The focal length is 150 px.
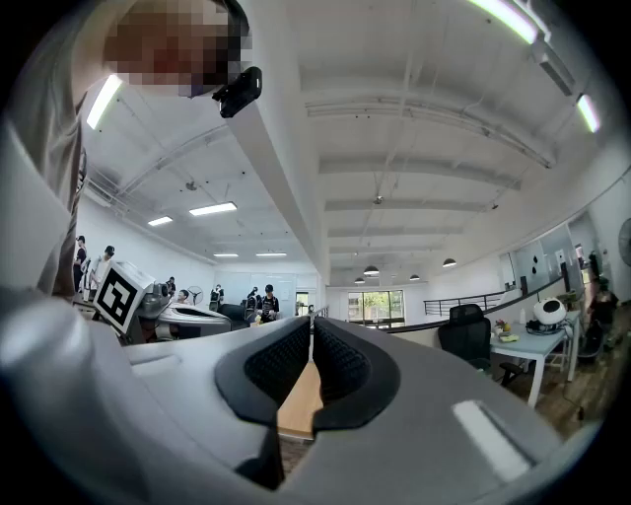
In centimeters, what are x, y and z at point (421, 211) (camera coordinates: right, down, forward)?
(331.3, -108.7, 392.0)

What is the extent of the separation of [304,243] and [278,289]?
417.4cm

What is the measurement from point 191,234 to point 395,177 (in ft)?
24.146

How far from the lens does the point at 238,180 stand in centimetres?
301.2

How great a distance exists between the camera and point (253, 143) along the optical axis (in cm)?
82.3

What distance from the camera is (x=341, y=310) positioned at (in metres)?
5.962

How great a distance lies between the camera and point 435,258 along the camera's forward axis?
226.64 inches

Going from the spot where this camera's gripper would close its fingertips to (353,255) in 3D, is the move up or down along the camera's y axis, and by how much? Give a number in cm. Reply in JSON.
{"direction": "down", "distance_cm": 34.5}

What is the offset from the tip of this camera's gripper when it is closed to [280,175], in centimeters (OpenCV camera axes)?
(-25.4, -62.2, 99.0)

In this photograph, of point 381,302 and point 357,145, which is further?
point 381,302

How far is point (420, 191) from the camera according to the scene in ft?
10.598

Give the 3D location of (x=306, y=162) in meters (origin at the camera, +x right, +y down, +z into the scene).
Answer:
(-0.095, -1.095, 1.771)

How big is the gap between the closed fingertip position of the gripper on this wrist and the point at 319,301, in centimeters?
595.0

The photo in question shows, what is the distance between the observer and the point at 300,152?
148.6cm

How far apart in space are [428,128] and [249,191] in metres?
3.917

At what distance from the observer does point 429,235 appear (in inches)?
193.99

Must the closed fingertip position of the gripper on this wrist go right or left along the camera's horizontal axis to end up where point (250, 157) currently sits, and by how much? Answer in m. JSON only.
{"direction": "left", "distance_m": 0.441}

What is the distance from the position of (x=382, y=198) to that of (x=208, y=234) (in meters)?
6.613

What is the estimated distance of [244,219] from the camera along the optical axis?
4.641 meters

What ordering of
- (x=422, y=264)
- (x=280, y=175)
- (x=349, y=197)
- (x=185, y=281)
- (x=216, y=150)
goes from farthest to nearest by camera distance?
(x=422, y=264), (x=185, y=281), (x=349, y=197), (x=216, y=150), (x=280, y=175)

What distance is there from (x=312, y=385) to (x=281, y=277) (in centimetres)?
550.8

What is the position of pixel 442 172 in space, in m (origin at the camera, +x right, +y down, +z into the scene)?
(2.632, -1.532, 2.285)

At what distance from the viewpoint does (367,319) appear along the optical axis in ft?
18.817

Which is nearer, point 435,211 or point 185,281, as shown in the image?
point 435,211

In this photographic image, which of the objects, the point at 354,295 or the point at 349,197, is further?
the point at 354,295

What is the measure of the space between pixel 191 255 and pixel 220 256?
4.231ft

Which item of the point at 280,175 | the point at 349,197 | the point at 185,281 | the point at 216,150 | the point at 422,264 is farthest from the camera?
the point at 422,264
